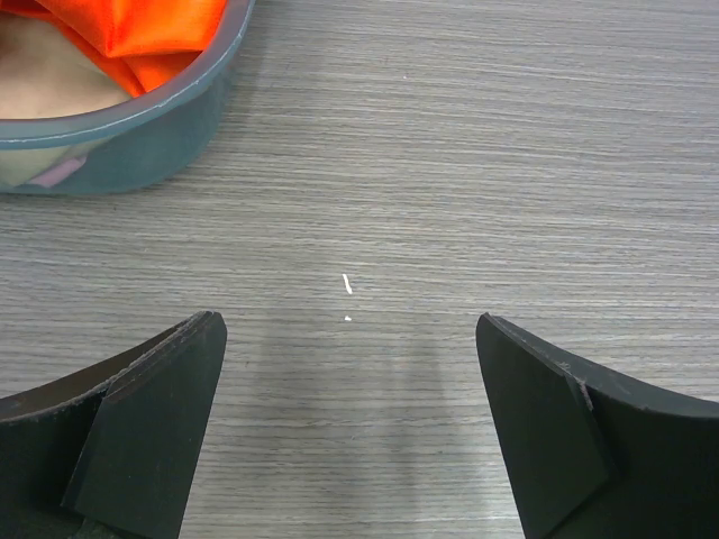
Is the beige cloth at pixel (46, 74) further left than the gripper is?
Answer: Yes.
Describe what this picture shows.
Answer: Two dark gripper fingers are open over a grey wood-grain surface marked with small white specks, with part of a bluish-grey container holding orange and beige fabric at the top left.
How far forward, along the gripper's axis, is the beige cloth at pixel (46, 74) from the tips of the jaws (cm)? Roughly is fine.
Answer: 12 cm.
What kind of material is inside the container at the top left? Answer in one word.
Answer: Fabric
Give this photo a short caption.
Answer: Open gripper above a wood-grain surface
